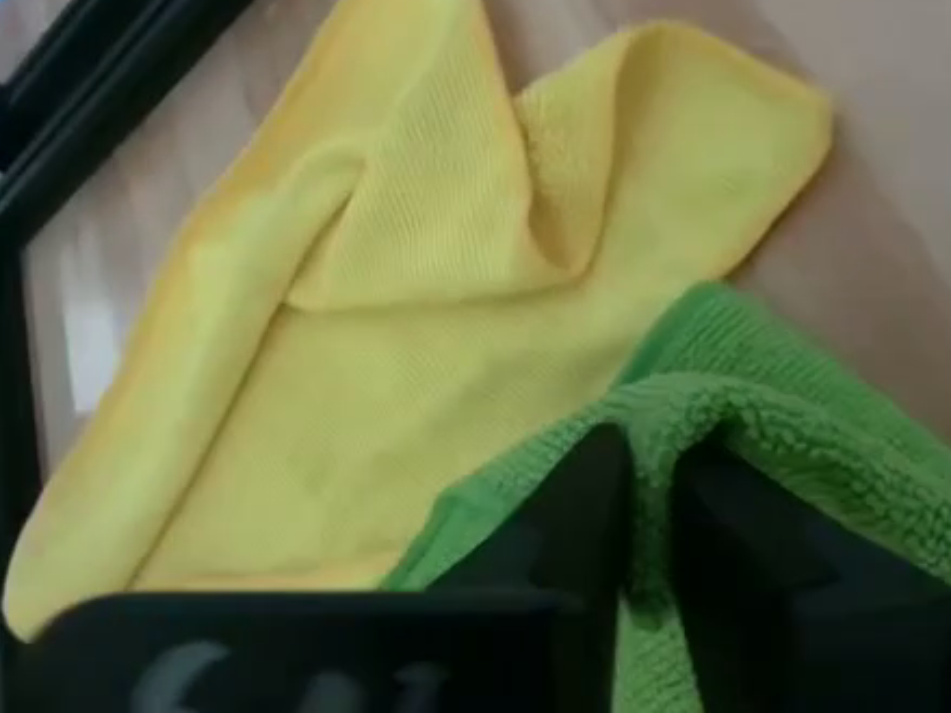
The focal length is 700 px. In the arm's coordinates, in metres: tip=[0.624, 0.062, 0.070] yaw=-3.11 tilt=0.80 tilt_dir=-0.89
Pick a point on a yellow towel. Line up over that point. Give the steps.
Yellow towel: pixel (412, 304)
Going straight down, the gripper lands at: (755, 471)
Error right in the picture ≈ -0.095 m
Error up in the picture ≈ 0.052 m
Picture right, in the arm's axes = (cos(yaw), sin(yaw)) = (cos(-3.11), sin(-3.11)) = (-1.000, -0.032)
Picture up, in the arm's axes = (-sin(yaw), cos(yaw)) = (0.032, -1.000)
Move = error right × picture right + error up × picture up = -0.095 × (-1.000, -0.032) + 0.052 × (0.032, -1.000) = (0.097, -0.049) m
Target = tip + move = (0.624, 0.062) + (0.097, -0.049) = (0.721, 0.013) m
Distance to move = √(0.097² + (-0.049)²) = 0.109 m
Lined up before moving (within 0.02 m)? 0.109 ≥ 0.02, so no
